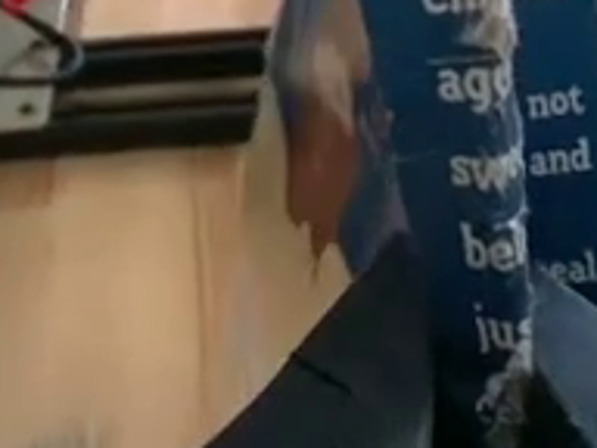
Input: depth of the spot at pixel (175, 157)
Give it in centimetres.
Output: 54.1 centimetres
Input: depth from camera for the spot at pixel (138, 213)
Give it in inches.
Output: 20.2 inches
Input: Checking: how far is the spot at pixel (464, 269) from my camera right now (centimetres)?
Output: 8.1 centimetres
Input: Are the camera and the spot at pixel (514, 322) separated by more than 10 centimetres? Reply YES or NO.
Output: NO
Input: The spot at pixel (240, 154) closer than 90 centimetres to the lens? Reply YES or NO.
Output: YES
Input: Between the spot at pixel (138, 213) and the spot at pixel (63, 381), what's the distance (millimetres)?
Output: 100 millimetres
